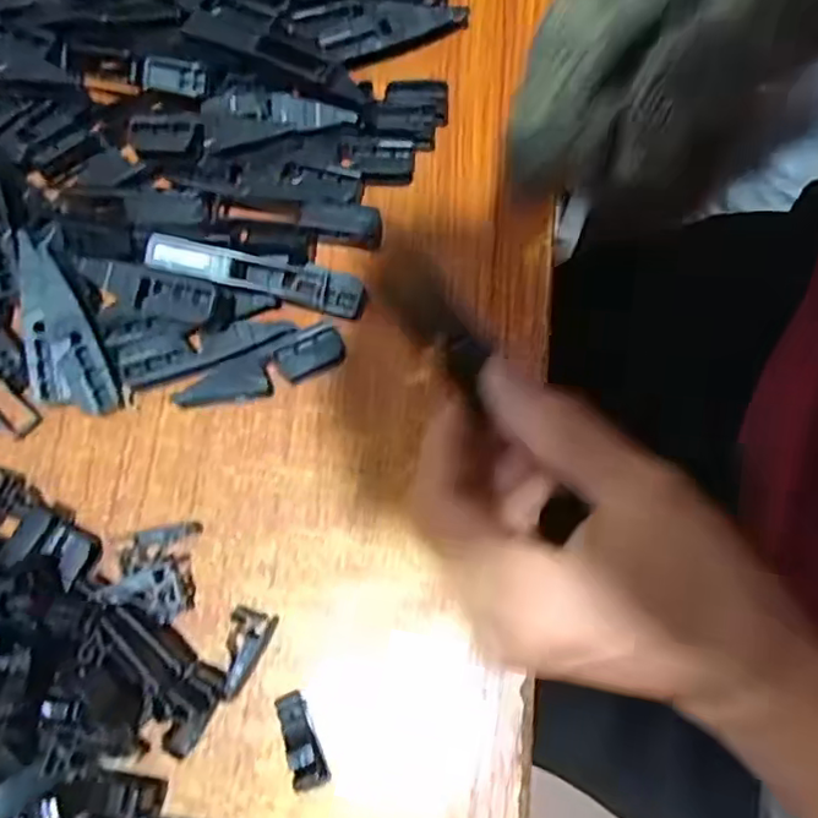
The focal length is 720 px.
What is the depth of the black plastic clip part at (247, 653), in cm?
25.0
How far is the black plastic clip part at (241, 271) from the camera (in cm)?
27.1
